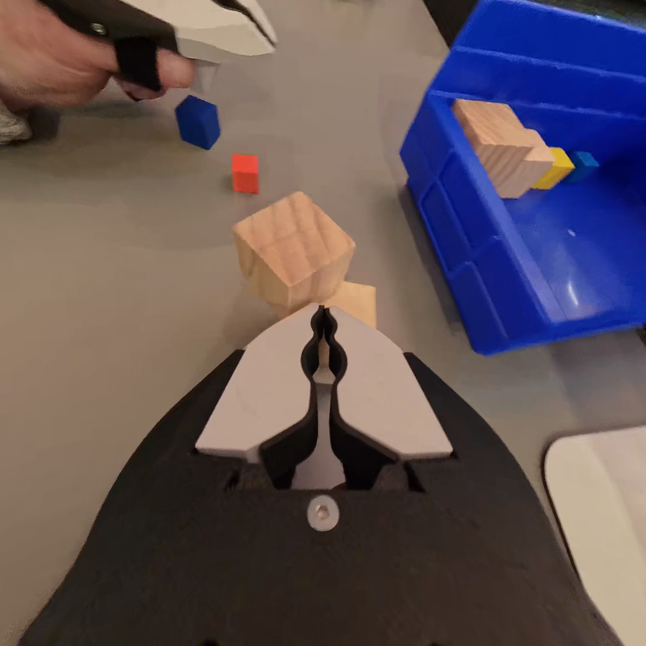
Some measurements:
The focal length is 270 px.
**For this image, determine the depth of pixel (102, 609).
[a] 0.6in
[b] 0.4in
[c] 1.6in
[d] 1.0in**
[c]

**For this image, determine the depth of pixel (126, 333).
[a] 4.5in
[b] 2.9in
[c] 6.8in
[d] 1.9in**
[c]

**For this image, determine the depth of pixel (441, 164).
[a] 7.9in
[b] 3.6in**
[a]

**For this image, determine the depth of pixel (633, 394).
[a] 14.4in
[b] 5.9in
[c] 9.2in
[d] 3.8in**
[c]

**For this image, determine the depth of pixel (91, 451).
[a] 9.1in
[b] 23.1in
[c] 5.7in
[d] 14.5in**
[c]

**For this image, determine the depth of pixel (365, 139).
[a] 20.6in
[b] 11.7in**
[b]

